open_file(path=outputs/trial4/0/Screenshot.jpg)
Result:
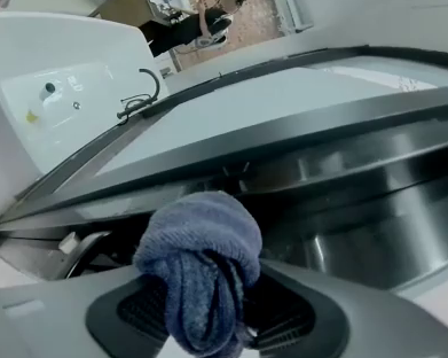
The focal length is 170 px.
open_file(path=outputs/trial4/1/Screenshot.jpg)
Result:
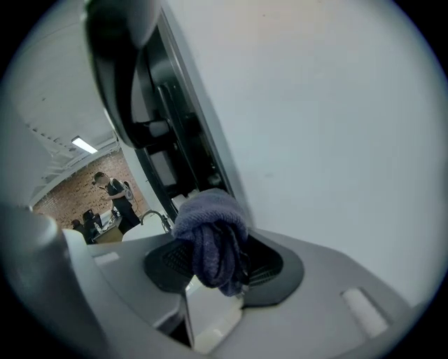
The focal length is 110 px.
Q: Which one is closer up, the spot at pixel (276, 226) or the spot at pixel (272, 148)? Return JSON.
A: {"answer": "spot at pixel (272, 148)"}
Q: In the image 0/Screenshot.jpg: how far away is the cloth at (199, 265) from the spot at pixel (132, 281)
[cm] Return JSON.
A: {"answer_cm": 3.4}
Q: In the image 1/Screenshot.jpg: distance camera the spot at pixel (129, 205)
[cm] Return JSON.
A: {"answer_cm": 158.6}
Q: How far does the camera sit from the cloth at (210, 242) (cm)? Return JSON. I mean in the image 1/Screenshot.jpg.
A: {"answer_cm": 7.6}
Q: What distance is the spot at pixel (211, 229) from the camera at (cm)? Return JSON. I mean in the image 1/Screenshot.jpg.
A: {"answer_cm": 8.0}
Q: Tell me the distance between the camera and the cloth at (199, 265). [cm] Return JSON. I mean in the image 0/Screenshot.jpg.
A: {"answer_cm": 8.3}
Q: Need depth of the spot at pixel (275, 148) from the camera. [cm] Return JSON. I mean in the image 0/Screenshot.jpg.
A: {"answer_cm": 15.7}
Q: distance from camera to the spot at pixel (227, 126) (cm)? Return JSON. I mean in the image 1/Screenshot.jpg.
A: {"answer_cm": 8.0}
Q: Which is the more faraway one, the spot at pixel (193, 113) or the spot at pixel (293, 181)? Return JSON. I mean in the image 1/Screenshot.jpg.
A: {"answer": "spot at pixel (193, 113)"}
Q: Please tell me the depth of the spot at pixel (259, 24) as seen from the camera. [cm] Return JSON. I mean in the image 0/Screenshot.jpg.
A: {"answer_cm": 273.7}
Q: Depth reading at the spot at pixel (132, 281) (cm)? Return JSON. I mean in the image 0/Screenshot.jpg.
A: {"answer_cm": 6.9}
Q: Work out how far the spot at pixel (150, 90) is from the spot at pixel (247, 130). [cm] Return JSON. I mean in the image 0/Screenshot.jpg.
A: {"answer_cm": 158.7}
